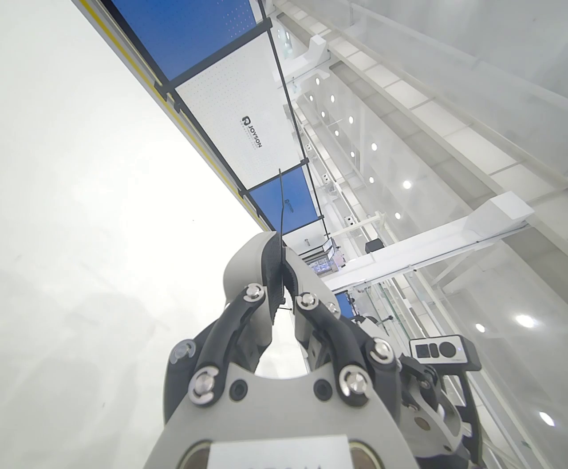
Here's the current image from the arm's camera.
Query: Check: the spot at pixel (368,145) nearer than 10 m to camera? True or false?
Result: True.
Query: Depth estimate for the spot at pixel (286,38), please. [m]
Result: 6.91
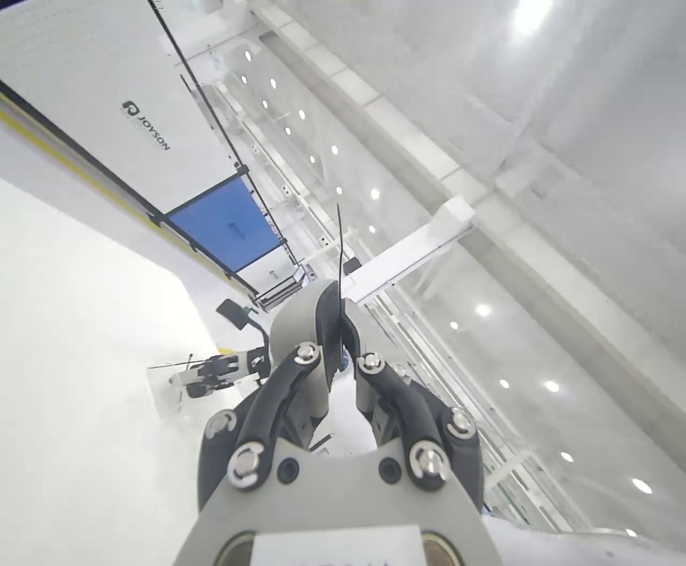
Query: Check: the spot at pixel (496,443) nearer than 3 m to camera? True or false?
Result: False.
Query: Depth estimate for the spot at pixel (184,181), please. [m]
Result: 2.23
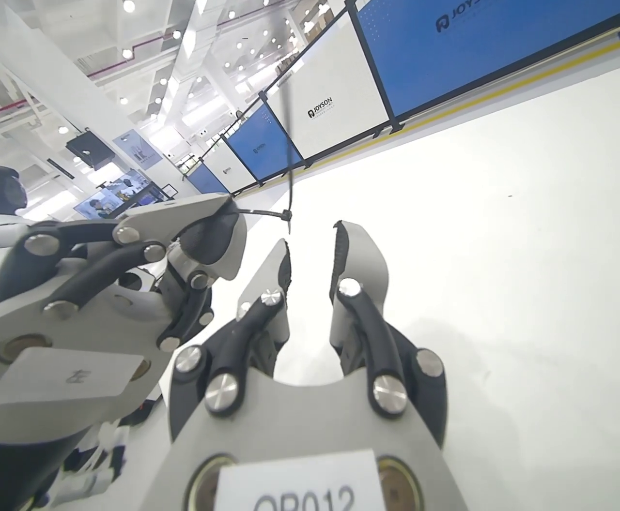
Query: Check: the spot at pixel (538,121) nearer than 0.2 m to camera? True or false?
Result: False.
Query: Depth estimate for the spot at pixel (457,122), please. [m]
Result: 1.59
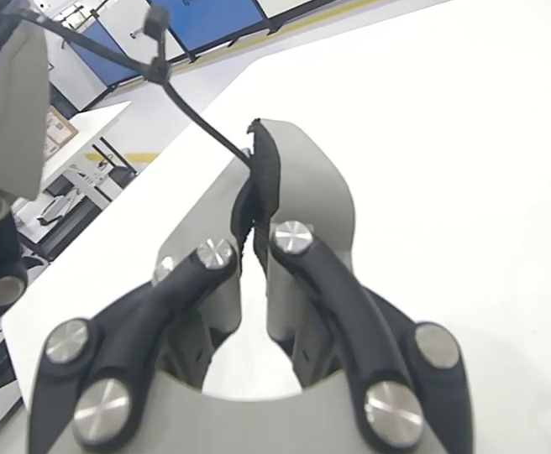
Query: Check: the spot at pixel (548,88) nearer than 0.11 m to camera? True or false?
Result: False.
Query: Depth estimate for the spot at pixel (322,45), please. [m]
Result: 0.53
